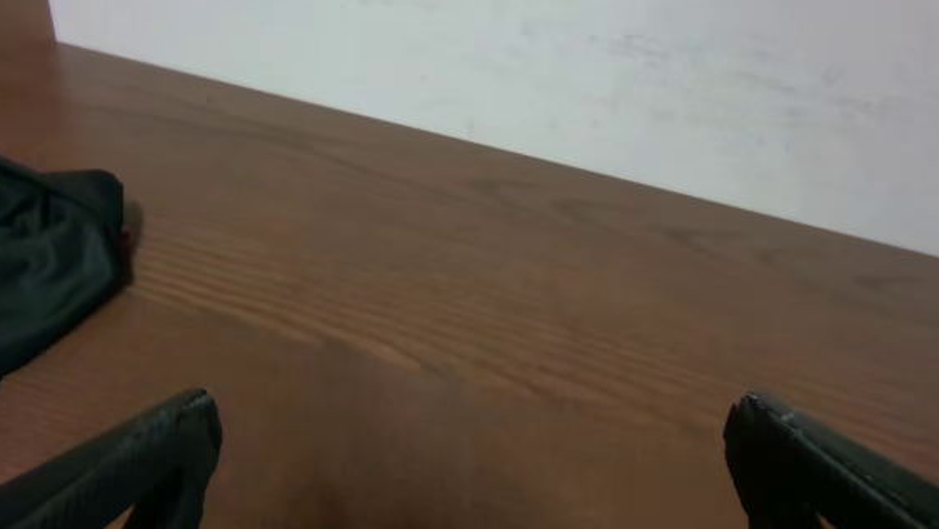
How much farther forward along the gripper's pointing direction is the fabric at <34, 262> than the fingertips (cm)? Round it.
Projected onto the approach axis, the distance from the fingertips to the fabric at <34, 262> comes to 18cm.

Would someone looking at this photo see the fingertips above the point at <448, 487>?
Yes.

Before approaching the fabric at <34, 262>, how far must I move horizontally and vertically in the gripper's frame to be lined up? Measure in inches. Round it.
To center the fabric at <34, 262> on the tool axis, the gripper moves 10in left and 3in down.

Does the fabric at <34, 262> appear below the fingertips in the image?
No.

